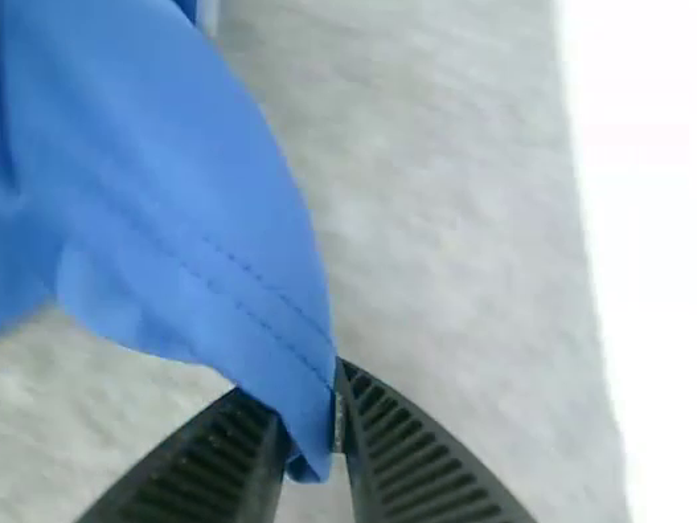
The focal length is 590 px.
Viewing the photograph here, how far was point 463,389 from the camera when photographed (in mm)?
321

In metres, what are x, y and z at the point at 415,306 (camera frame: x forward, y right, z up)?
(0.301, 0.034, -0.023)

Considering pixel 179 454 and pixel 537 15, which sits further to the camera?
pixel 537 15

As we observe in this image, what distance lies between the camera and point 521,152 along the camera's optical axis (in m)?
0.327

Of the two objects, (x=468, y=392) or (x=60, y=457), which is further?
(x=468, y=392)

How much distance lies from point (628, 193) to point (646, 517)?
0.747ft

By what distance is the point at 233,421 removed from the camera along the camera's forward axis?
109 millimetres

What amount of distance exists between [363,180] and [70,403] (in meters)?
0.154

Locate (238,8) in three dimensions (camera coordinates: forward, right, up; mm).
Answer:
(247, -45, 103)

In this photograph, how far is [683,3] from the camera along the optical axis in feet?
0.940

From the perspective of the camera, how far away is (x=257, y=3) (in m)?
0.251

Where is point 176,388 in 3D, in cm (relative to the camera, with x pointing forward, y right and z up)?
(24.7, -7.1, -5.2)

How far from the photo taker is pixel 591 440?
1.230 ft

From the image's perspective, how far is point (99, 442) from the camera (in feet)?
0.768

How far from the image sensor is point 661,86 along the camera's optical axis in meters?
0.306

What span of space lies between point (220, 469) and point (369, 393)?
0.116ft

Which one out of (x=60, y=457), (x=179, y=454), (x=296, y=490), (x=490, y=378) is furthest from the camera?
(x=490, y=378)

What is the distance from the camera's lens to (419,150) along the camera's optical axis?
29.5 centimetres

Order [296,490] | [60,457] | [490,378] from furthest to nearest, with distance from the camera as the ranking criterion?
[490,378] → [296,490] → [60,457]

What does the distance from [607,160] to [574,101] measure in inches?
1.54

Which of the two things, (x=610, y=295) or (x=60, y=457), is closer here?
(x=60, y=457)

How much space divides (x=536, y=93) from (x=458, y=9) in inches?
2.58

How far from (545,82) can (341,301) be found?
17.0cm
